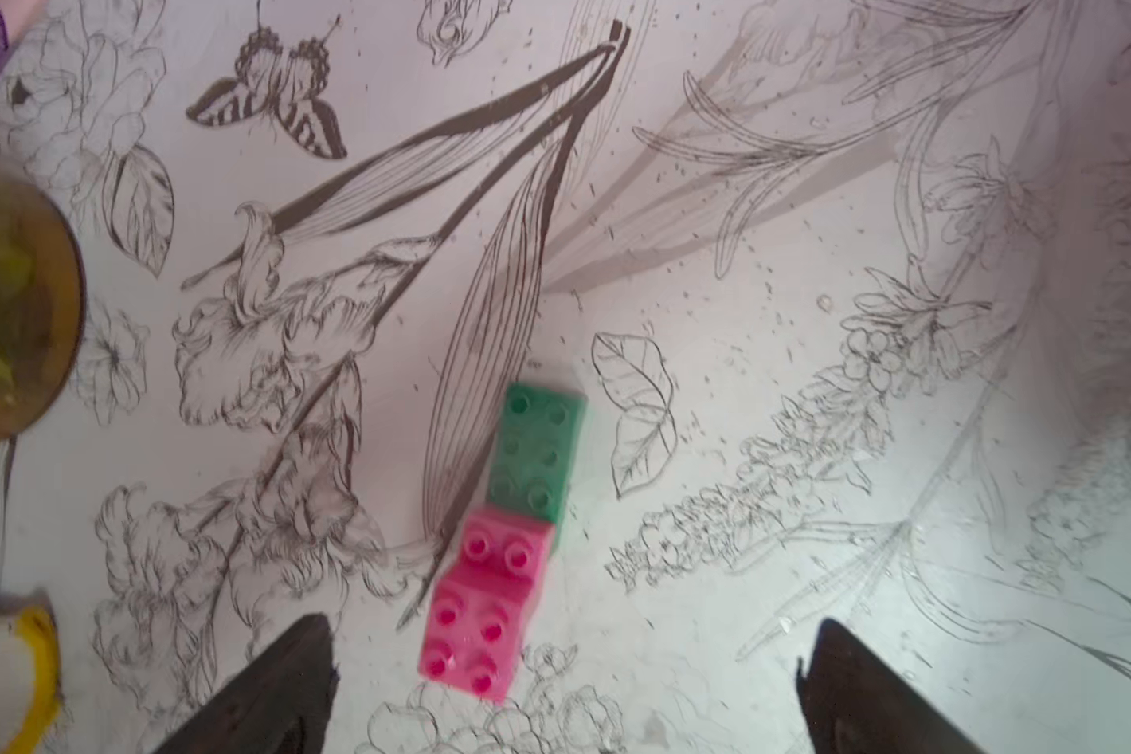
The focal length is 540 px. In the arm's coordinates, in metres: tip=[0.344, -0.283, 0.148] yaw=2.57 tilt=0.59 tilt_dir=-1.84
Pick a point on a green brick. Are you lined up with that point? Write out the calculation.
Green brick: at (535, 448)
Where the gripper would land: (635, 502)
Gap right in the image ≈ -0.038 m
Gap up in the image ≈ 0.023 m
Image right, in the arm's axes = (cos(yaw), sin(yaw)) = (cos(2.57), sin(2.57)) = (-0.841, 0.541)
Image up, in the arm's axes = (-sin(yaw), cos(yaw)) = (-0.541, -0.841)
Move = gap right × image right + gap up × image up = -0.038 × (-0.841, 0.541) + 0.023 × (-0.541, -0.841) = (0.020, -0.040) m
Target = tip + move = (0.344, -0.283) + (0.020, -0.040) = (0.364, -0.323) m
Distance to move = √(0.020² + (-0.040)²) = 0.045 m
Lined up (within 0.02 m)? 0.045 ≥ 0.02, so no
